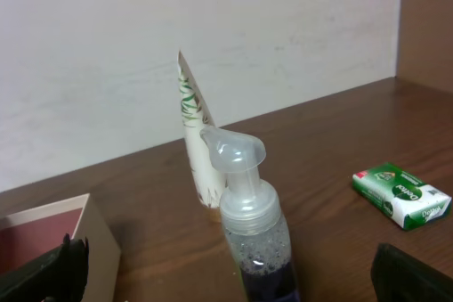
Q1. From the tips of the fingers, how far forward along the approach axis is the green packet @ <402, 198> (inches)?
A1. Approximately 7.4 inches.

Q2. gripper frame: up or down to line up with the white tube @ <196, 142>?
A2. Down.

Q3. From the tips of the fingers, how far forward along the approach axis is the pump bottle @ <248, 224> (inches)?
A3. Approximately 3.0 inches.

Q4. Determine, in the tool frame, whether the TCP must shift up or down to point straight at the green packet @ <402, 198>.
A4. Down.

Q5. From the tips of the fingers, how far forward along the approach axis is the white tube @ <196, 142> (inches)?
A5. Approximately 8.9 inches.

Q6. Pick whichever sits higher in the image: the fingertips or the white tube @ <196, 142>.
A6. The white tube @ <196, 142>.

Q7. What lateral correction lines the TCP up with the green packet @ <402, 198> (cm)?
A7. Right 18.2 centimetres.

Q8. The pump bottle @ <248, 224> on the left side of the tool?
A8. No.

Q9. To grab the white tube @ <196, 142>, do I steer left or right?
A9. Left.

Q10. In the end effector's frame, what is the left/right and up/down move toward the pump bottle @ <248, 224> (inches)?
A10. Right 0.5 inches and down 1.6 inches.

